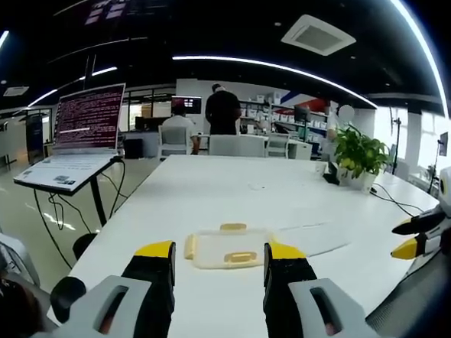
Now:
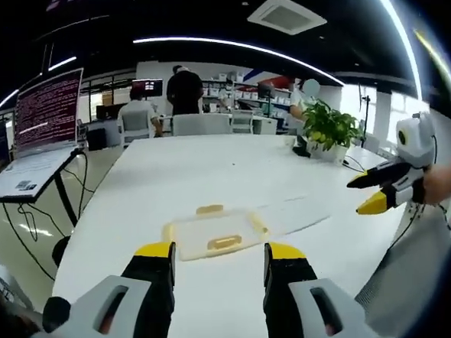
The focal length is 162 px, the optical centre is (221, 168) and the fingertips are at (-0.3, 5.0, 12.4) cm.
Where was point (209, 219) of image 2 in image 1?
[231, 236]
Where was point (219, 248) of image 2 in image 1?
[234, 262]
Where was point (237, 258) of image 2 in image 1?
[252, 273]
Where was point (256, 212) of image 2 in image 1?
[275, 234]
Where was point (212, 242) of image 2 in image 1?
[229, 256]
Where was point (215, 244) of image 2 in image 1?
[232, 257]
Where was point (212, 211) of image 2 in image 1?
[235, 228]
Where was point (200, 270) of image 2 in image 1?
[216, 279]
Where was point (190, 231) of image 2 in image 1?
[210, 243]
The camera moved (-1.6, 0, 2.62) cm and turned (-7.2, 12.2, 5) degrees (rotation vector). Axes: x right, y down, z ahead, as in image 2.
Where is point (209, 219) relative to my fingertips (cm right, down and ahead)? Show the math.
Same point in image 1: (231, 236)
Lens distortion: small
Corrected for the turn = (231, 236) rotated by (7.2, -12.2, -5) degrees = (201, 214)
Parallax in x = 201 − 209 = -8 px, too small to triangulate
Depth ≈ 34.1 cm
Right of the camera ≈ -2.5 cm
Down from the camera ≈ 11.2 cm
From the fingertips = (right, down, depth) − fingertips = (-2.5, 11.2, 34.1) − (-0.3, 5.0, 12.4) = (-2.2, 6.2, 21.7) cm
Between the fingers? no
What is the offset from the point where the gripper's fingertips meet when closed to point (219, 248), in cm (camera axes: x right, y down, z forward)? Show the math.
Same point in image 1: (234, 262)
Lens distortion: too large to triangulate
Depth ≈ 24.7 cm
Right of the camera ≈ -0.3 cm
Down from the camera ≈ 13.4 cm
From the fingertips = (right, down, depth) − fingertips = (-0.3, 13.4, 24.7) − (-0.3, 5.0, 12.4) = (0.0, 8.4, 12.3) cm
Between the fingers? no
